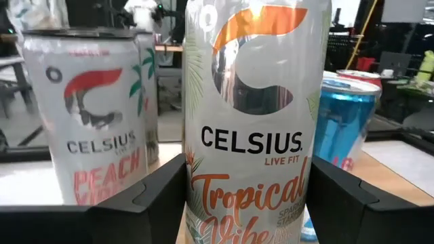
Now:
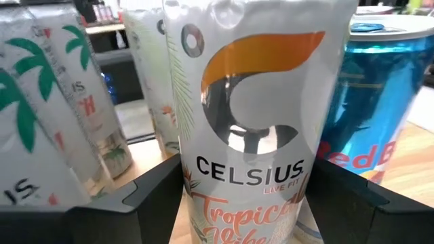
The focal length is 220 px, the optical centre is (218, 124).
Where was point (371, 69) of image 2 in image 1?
[339, 108]
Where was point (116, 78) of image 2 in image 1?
hidden
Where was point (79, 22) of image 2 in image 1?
[153, 45]
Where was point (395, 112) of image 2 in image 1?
[352, 138]
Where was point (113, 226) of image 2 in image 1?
on the gripper
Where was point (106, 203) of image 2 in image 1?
on the gripper
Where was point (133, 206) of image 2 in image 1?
on the gripper
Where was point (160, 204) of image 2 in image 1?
on the gripper
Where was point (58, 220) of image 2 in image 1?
on the gripper
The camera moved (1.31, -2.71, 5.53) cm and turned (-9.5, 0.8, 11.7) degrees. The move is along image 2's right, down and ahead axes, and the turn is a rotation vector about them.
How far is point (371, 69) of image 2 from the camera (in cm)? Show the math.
Match in image 1: (339, 108)
Lens distortion: small
Corrected for the turn = (339, 108) rotated by (9.5, -0.8, -11.7) degrees = (330, 46)
Disparity in x = 330 - 371 = -41 px
Pixels from centre = 330 - 218 = 112 px
Depth = (focal length × move right - pixels from centre × move ahead) / disparity = (220 × 1.31 - 112 × 5.53) / (-41) = (288.2 - 619.36) / (-41) = -331.16 / (-41) = 8.1 cm
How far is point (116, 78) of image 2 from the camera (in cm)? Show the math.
Match in image 1: hidden, so can't triangulate
Depth ≈ 249.9 cm
